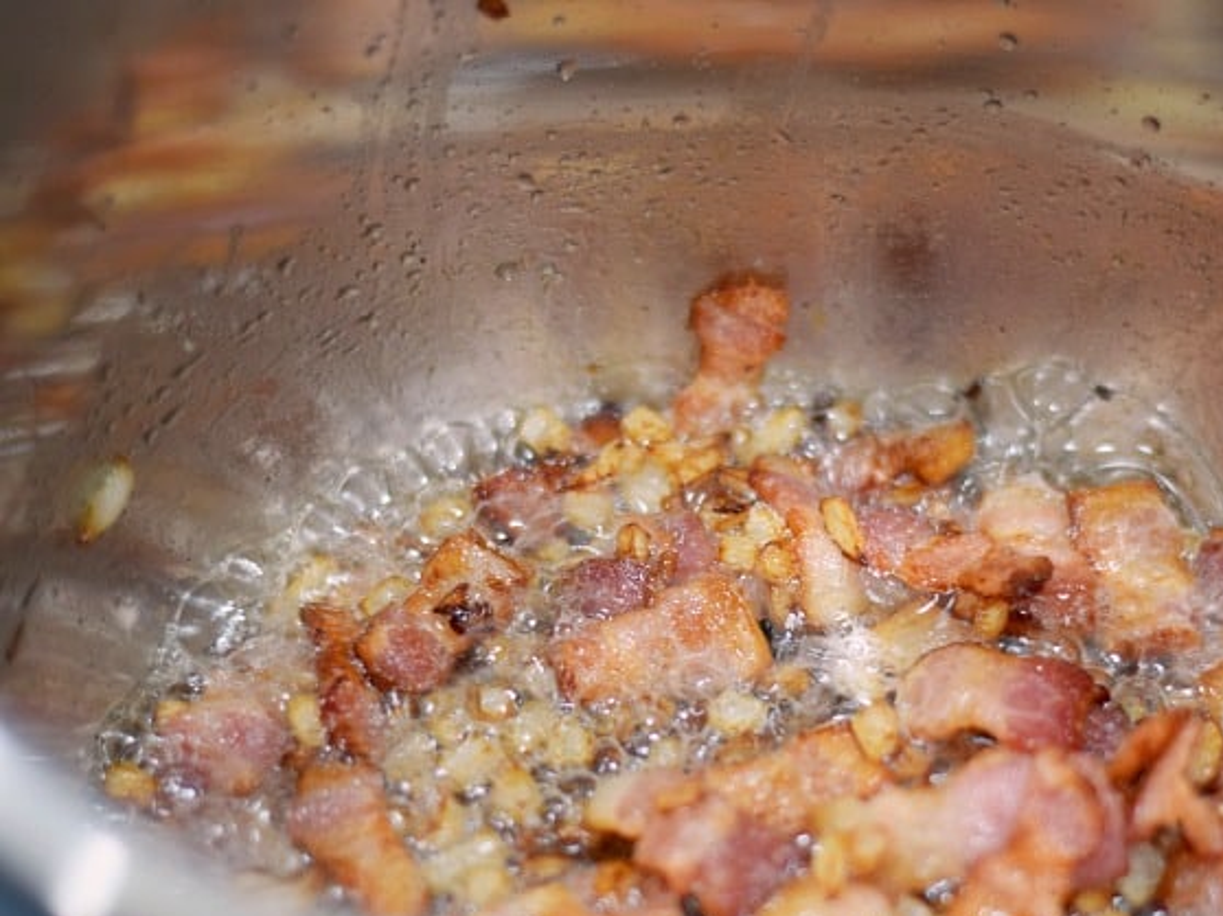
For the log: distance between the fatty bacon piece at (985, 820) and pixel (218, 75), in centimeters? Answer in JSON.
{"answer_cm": 13.8}
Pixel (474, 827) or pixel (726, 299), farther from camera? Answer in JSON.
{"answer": "pixel (726, 299)"}
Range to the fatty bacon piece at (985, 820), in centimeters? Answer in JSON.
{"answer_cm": 27.4}
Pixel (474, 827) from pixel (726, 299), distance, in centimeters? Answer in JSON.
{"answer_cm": 9.1}
